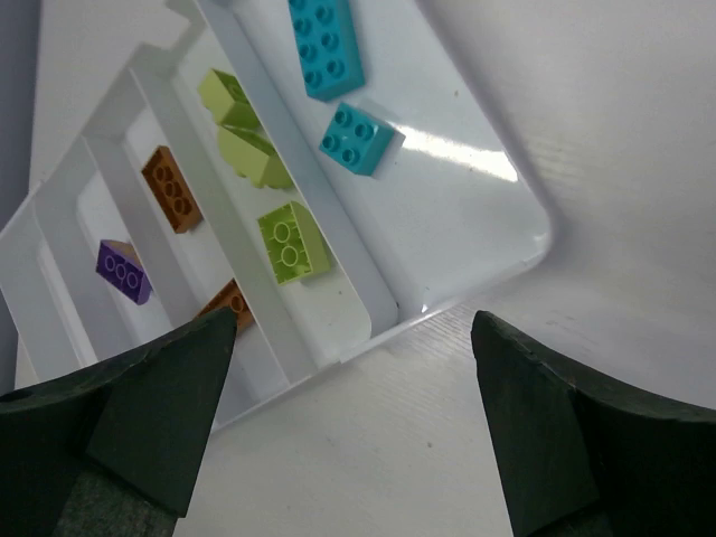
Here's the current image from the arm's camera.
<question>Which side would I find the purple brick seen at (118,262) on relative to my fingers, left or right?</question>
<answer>Left.</answer>
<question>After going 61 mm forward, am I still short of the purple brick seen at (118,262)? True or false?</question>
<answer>True.</answer>
